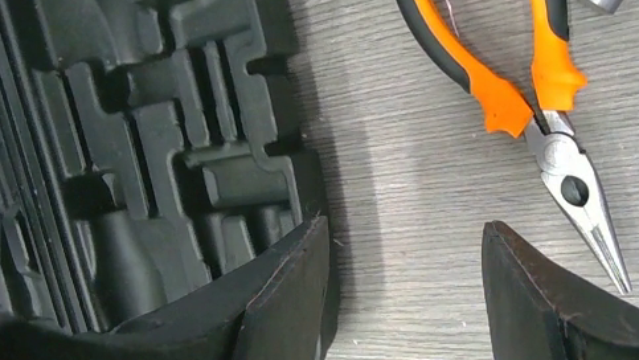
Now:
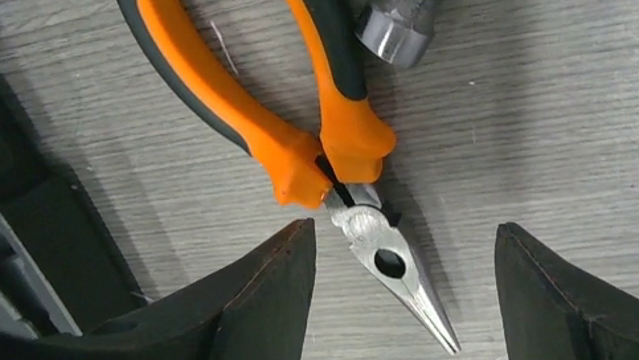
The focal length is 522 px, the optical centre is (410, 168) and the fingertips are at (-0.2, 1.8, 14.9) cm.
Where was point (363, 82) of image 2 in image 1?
[567, 28]
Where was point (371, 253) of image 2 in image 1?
[558, 180]
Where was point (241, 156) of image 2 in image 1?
[449, 106]
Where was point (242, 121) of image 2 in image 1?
[468, 58]
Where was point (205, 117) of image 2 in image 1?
[438, 56]
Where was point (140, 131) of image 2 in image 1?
[370, 86]
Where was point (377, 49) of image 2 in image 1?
out of view
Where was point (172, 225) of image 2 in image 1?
[377, 170]
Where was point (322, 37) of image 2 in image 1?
out of view
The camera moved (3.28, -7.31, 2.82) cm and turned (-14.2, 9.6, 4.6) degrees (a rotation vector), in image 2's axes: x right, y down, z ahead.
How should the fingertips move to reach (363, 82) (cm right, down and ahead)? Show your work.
In image 1: (567, 28)
Lens distortion: small
Without the rotation = (567, 28) rotated by (14.2, -9.6, -4.6) degrees = (469, -126)
Parallax in y = -126 - 82 = -208 px
Pixels from centre = -126 - 168 = -294 px
Depth = (focal length × move down - pixels from centre × move ahead) / parallax = (522 × (-7.31) - (-294) × 2.82) / (-208) = (-3815.82 - (-829.08)) / (-208) = -2986.74 / (-208) = 14.4 cm
Right of the camera = (x - centre x) × depth / focal length = (363 - 410) × 14.4 / 522 = -1.3 cm
Down from the camera = (y - centre y) × depth / focal length = (82 - 168) × 14.4 / 522 = -2.4 cm
From the fingertips = (right, down, depth) - fingertips = (-1.3, -2.4, 14.4) - (-0.2, 1.8, 14.9) = (-1.1, -4.2, -0.5) cm
Between the fingers? no
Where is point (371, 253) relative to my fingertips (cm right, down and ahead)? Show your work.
In image 1: (558, 180)
Lens distortion: small
Without the rotation = (558, 180) rotated by (14.2, -9.6, -4.6) degrees = (465, 42)
Parallax in y = 42 - 253 = -211 px
Pixels from centre = 42 - 168 = -126 px
Depth = (focal length × move down - pixels from centre × move ahead) / parallax = (522 × (-7.31) - (-126) × 2.82) / (-211) = (-3815.82 - (-355.32)) / (-211) = -3460.5 / (-211) = 16.4 cm
Right of the camera = (x - centre x) × depth / focal length = (371 - 410) × 16.4 / 522 = -1.2 cm
Down from the camera = (y - centre y) × depth / focal length = (253 - 168) × 16.4 / 522 = 2.7 cm
From the fingertips = (right, down, depth) - fingertips = (-1.2, 2.7, 16.4) - (-0.2, 1.8, 14.9) = (-1.0, 0.9, 1.5) cm
Between the fingers? maybe
